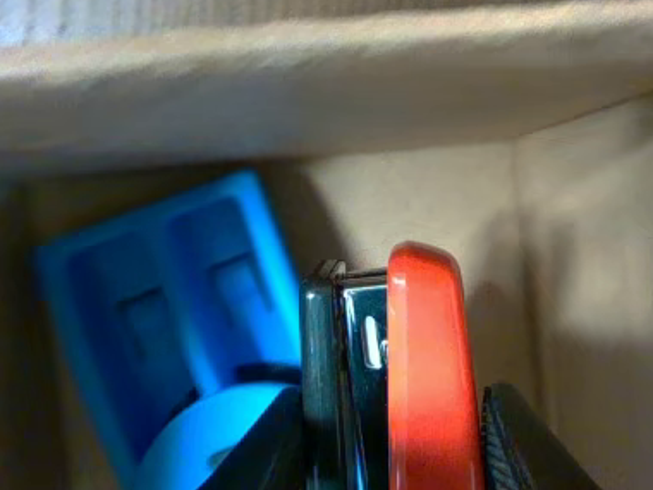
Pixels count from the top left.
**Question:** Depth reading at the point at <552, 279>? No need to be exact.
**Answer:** 0.15 metres

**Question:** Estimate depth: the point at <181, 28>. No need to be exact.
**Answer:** 0.15 metres

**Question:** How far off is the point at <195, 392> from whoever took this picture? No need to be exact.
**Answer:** 0.14 metres

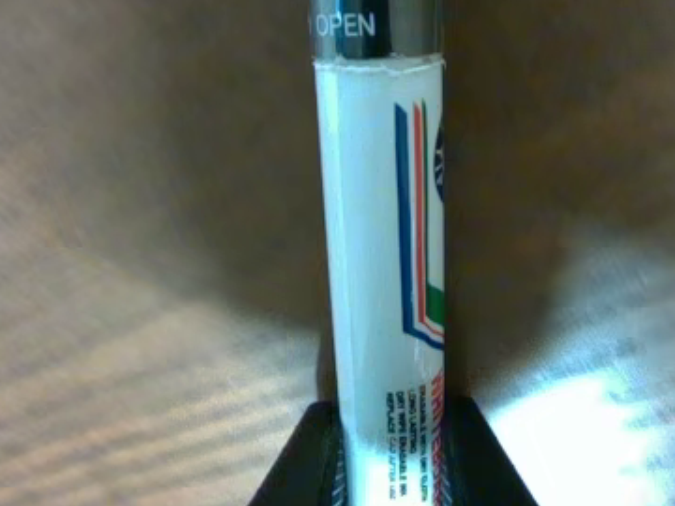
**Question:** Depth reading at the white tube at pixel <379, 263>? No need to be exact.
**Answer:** 0.07 metres

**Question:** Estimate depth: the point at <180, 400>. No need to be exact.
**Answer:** 0.11 metres

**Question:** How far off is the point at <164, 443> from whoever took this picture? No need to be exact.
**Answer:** 0.11 metres

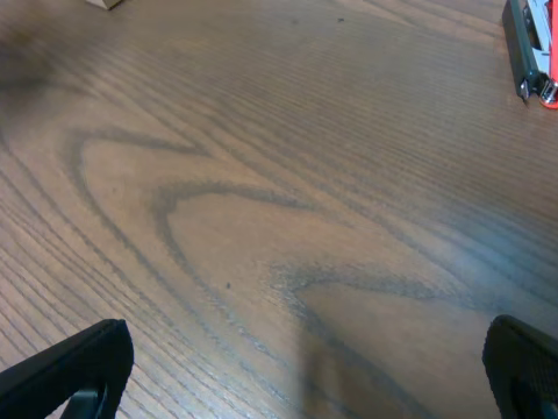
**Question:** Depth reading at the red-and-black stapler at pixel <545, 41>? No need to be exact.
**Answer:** 0.23 metres

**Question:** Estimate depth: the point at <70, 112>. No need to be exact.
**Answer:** 0.30 metres

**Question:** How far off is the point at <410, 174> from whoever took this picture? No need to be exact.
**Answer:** 0.22 metres

